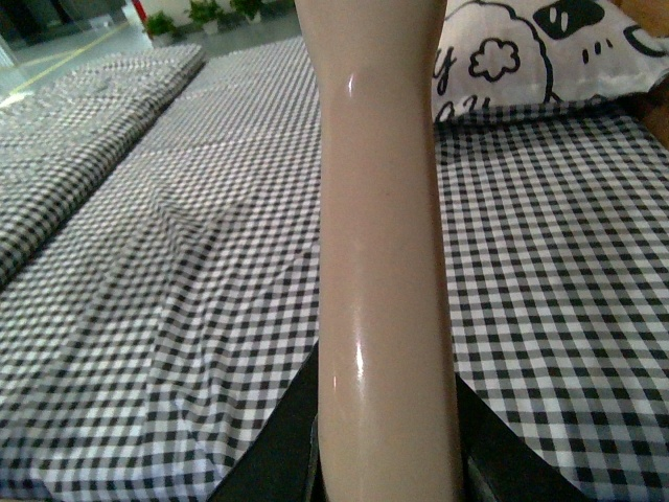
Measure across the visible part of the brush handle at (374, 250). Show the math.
Real span ~ 2.3 cm
Opposite edges: (321, 252), (442, 248)
Span in pixels = sqrt((442 - 321)**2 + (252 - 248)**2) = 121 px
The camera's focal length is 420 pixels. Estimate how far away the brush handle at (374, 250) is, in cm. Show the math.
Distance from the camera = focal length * real span / span in pixels = 420 * 2.3 / 121 = 8.0 cm
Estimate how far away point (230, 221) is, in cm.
68.1
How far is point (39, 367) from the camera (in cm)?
52.6
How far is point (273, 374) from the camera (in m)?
0.442
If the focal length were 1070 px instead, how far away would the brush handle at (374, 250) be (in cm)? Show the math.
Distance from the camera = focal length * real span / span in pixels = 1070 * 2.3 / 121 = 20.3 cm
